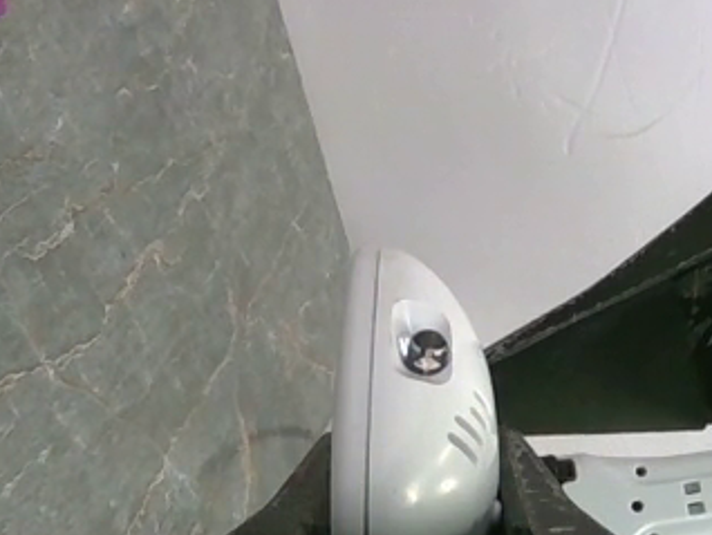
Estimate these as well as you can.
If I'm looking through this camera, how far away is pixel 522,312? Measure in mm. around 754mm
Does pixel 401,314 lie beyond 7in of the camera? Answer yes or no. no
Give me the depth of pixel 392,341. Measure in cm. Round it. around 10cm
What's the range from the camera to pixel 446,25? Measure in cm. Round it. around 69cm
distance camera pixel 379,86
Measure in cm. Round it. around 71cm
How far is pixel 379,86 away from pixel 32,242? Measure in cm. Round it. around 43cm
